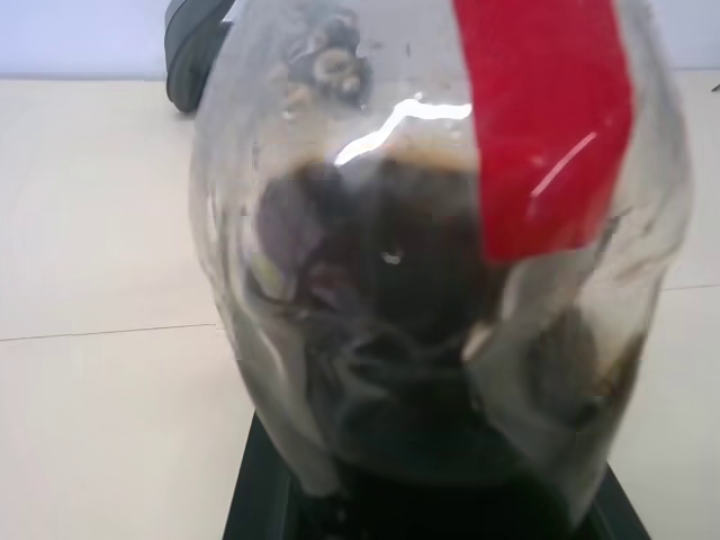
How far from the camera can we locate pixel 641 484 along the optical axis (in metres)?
0.130

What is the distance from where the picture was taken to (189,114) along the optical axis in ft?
1.213

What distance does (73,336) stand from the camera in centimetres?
17.6

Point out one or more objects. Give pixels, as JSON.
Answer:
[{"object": "bottle", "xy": [439, 259]}]

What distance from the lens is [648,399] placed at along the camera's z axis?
15.4 centimetres

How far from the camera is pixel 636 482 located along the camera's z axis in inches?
5.16

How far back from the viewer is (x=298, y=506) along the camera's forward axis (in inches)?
2.32

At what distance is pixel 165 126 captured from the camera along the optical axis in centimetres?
35.3

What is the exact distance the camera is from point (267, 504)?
6.1cm
